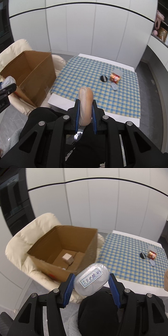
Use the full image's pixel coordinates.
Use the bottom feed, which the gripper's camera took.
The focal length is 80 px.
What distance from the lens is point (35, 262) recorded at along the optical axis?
33.6cm

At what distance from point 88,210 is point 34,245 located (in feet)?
3.795

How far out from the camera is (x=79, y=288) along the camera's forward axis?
10.5 centimetres

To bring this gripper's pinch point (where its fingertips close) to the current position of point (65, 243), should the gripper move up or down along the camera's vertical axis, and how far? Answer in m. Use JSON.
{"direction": "up", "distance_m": 0.105}

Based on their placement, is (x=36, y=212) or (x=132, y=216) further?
(x=132, y=216)

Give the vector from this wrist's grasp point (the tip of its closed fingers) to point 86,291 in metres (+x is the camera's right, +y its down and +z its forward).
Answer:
(-0.009, 0.016, -0.024)

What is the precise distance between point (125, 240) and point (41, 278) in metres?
0.652

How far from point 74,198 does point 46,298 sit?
147.4 centimetres

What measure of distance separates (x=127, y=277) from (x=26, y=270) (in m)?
0.585

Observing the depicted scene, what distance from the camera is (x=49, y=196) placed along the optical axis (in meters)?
0.842

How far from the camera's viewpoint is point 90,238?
46.1cm

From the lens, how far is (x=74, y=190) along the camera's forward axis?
3.429ft

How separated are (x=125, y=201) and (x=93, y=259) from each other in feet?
3.449

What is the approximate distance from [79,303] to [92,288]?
0.261 meters

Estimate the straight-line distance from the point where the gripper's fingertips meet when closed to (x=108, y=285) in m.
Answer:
0.286

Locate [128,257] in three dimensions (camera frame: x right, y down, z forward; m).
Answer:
(0.289, 0.033, 0.464)

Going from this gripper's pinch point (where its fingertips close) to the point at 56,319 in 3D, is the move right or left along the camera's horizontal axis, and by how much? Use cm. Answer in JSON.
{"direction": "left", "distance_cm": 3.3}

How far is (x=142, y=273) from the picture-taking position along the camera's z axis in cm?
36.5

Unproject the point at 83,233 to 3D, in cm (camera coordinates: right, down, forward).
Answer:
(-0.6, -10.9, 45.6)

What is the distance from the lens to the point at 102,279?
0.106 m

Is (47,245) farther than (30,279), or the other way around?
(30,279)

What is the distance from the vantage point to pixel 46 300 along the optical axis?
0.063 meters

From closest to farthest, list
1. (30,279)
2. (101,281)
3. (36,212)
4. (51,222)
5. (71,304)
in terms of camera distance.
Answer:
(101,281) < (51,222) < (71,304) < (36,212) < (30,279)

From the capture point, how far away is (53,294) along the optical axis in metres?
0.067

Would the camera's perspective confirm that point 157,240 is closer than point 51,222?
No

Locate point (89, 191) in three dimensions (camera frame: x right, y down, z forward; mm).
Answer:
(59, -956, 980)

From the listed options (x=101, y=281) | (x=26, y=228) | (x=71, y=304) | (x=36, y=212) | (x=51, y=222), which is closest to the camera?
(x=101, y=281)
